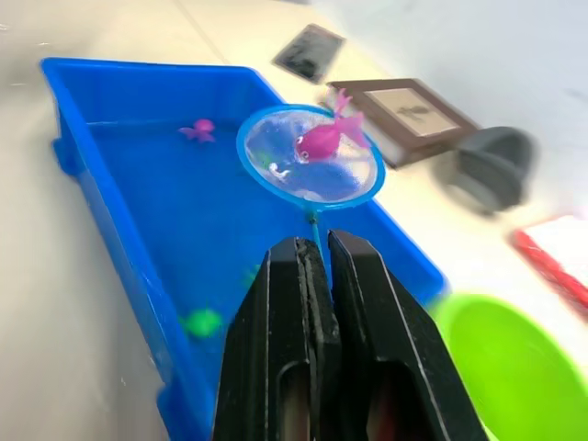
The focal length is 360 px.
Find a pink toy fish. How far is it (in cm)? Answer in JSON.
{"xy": [203, 126], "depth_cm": 35.3}
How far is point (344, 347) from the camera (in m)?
0.065
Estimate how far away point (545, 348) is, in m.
0.239
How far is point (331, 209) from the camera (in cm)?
16.7
